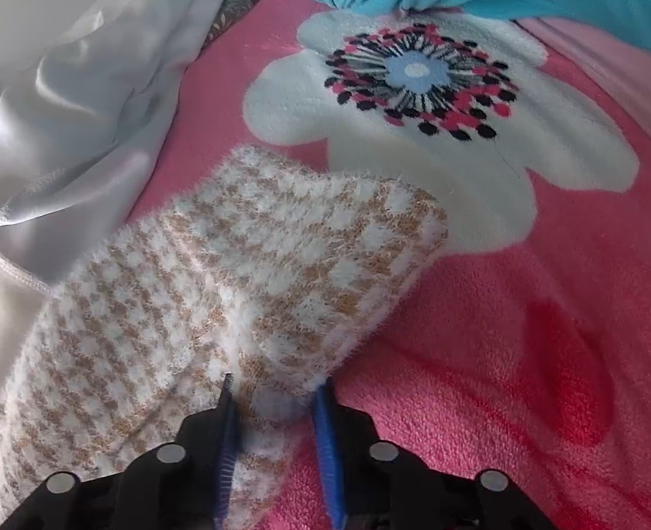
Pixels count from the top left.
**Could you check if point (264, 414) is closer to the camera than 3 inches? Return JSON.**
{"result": false}

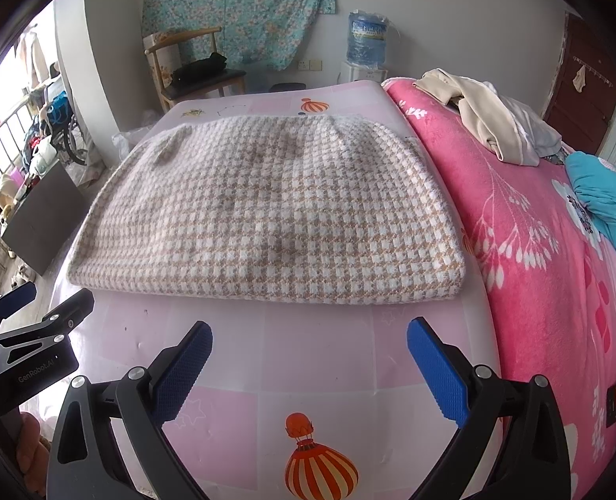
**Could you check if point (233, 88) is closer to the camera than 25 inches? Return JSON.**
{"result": false}

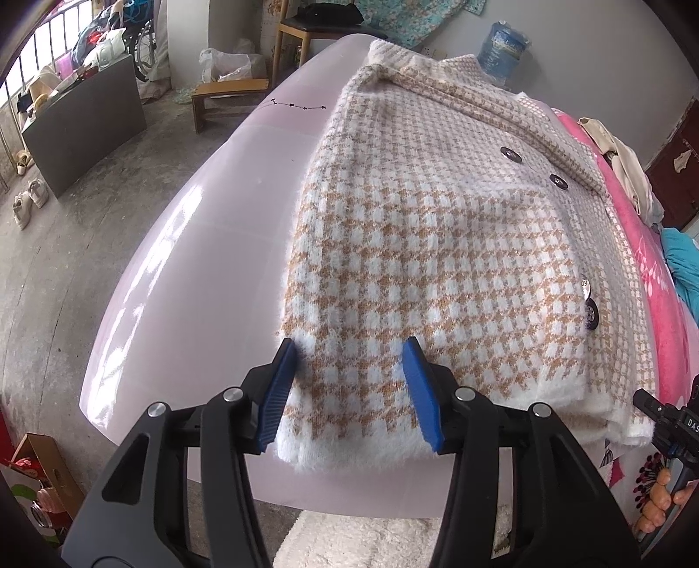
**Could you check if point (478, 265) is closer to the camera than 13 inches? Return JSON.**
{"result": true}

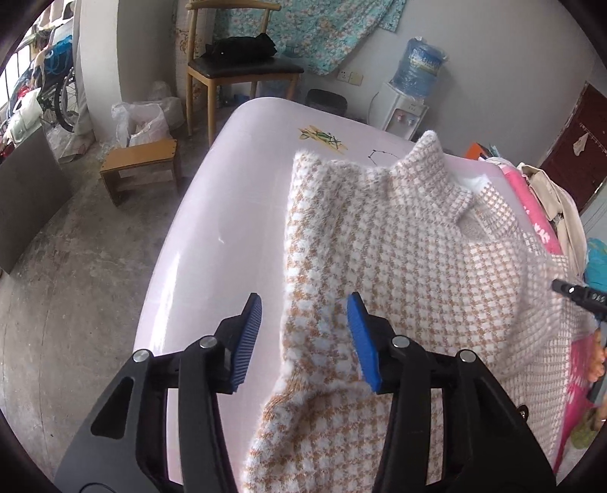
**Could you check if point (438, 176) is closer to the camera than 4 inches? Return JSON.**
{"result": false}

